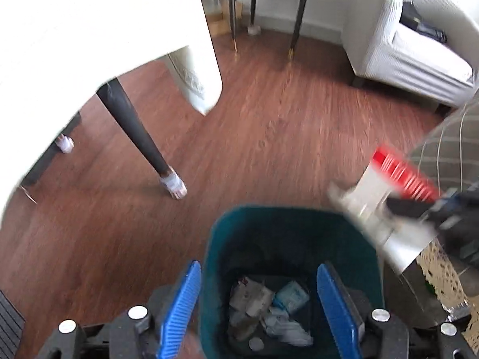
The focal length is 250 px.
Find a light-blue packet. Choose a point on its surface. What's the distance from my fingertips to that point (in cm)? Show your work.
Where the fingertips would meet: pixel (256, 266), depth ≈ 13.1 cm
Light-blue packet: pixel (291, 296), depth ≈ 52.0 cm
Ahead = object depth − fingertip depth = 52.0 − 13.1 = 38.9 cm
Right of the fingertips ≈ 7.7 cm
Down from the fingertips ≈ 17.4 cm
Straight-line distance = √(ahead² + right² + down²) = √(38.9² + 7.7² + 17.4²) = 43.3 cm
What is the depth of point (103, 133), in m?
0.774
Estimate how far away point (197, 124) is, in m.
0.814
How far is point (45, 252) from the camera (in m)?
0.525
